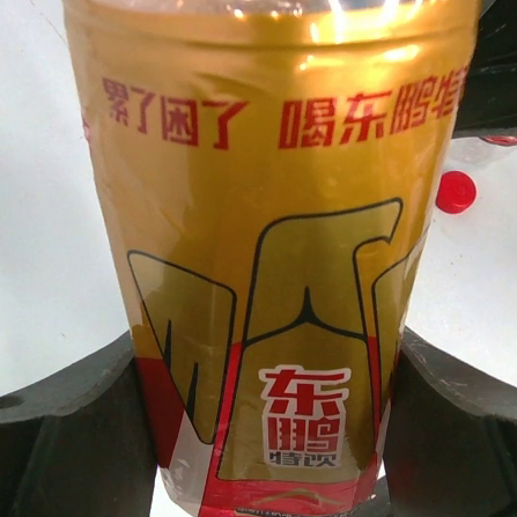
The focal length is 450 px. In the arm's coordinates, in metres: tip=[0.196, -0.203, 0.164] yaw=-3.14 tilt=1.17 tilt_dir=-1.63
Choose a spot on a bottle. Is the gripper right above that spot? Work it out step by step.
Bottle: pixel (268, 124)
Going straight down, the gripper lands at: (273, 320)
Offset right in the image ~ -0.013 m
Offset up in the image ~ 0.009 m
Image right, in the arm's axes = (cos(yaw), sin(yaw)) = (cos(-3.14), sin(-3.14)) = (-1.000, -0.002)
Image up, in the arm's axes = (-sin(yaw), cos(yaw)) = (0.002, -1.000)
Move = offset right * image right + offset up * image up = -0.013 * (-1.000, -0.002) + 0.009 * (0.002, -1.000) = (0.013, -0.009) m
Target = tip + move = (0.196, -0.203) + (0.013, -0.009) = (0.209, -0.212) m
Length of the move = sqrt(0.013**2 + (-0.009)**2) = 0.016 m
Lined up (within 0.02 m)? 0.016 < 0.02, so yes
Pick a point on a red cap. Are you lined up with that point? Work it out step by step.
Red cap: pixel (456, 194)
Going straight down, the gripper lands at: (273, 320)
Offset right in the image ~ 0.156 m
Offset up in the image ~ 0.121 m
Image right, in the arm's axes = (cos(yaw), sin(yaw)) = (cos(-3.14), sin(-3.14)) = (-1.000, -0.002)
Image up, in the arm's axes = (-sin(yaw), cos(yaw)) = (0.002, -1.000)
Move = offset right * image right + offset up * image up = 0.156 * (-1.000, -0.002) + 0.121 * (0.002, -1.000) = (-0.156, -0.121) m
Target = tip + move = (0.196, -0.203) + (-0.156, -0.121) = (0.040, -0.324) m
Length of the move = sqrt((-0.156)**2 + (-0.121)**2) = 0.197 m
Lined up (within 0.02 m)? 0.197 >= 0.02, so no
